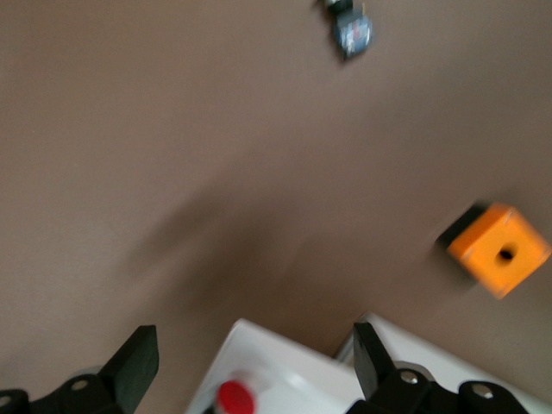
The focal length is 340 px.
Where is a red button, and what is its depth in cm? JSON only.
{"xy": [235, 398], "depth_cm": 30.7}
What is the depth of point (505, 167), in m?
0.427
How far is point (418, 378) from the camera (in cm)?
10.2
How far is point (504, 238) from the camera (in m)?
0.382
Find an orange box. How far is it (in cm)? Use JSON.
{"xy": [492, 241], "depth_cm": 38.3}
